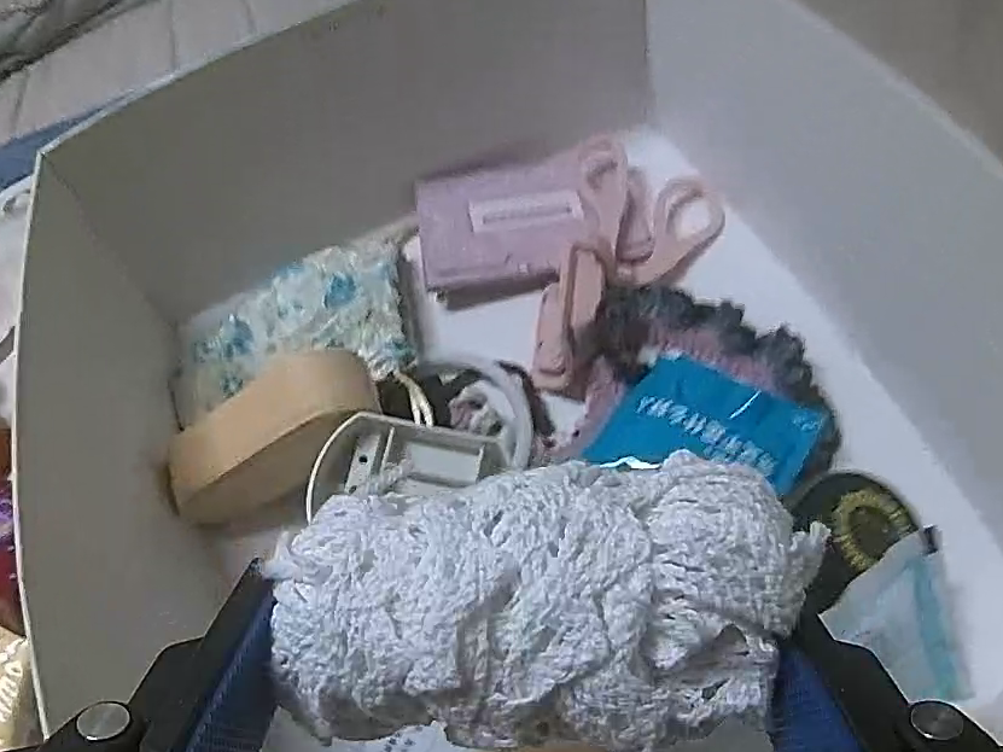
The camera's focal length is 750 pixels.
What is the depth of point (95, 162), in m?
0.24
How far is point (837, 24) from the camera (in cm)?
42.4
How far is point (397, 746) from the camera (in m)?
0.19
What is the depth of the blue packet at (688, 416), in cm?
24.5
